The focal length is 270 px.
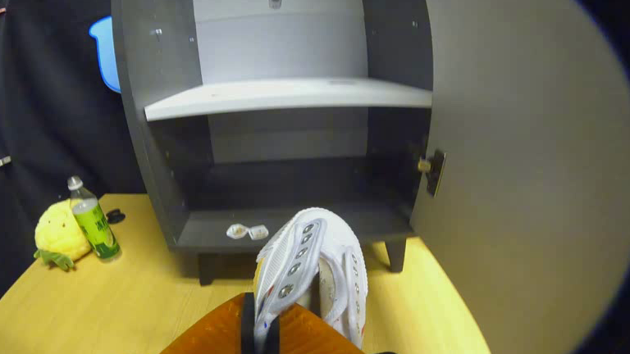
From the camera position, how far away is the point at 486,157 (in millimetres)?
215

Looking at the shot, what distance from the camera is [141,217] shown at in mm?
521

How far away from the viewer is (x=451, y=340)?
28.8cm

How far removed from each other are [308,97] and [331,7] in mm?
345

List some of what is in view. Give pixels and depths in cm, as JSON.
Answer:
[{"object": "open cabinet", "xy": [244, 189], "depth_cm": 45.0}]

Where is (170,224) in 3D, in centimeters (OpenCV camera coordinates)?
(-18.0, 7.0, 29.7)

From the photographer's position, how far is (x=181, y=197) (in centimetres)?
34.9

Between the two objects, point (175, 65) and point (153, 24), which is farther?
point (175, 65)

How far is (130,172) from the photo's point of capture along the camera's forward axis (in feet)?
1.98

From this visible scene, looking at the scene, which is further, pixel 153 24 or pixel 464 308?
pixel 464 308

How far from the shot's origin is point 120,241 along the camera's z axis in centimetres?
43.9

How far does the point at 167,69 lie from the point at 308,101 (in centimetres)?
20.4

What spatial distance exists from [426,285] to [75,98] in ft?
3.08

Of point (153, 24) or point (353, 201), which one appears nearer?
point (153, 24)

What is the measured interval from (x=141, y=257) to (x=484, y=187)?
0.54 metres

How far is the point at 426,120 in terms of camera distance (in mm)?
315

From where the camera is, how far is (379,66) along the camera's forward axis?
1.500 feet

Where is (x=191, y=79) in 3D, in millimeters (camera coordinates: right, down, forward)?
(-207, -201, 406)
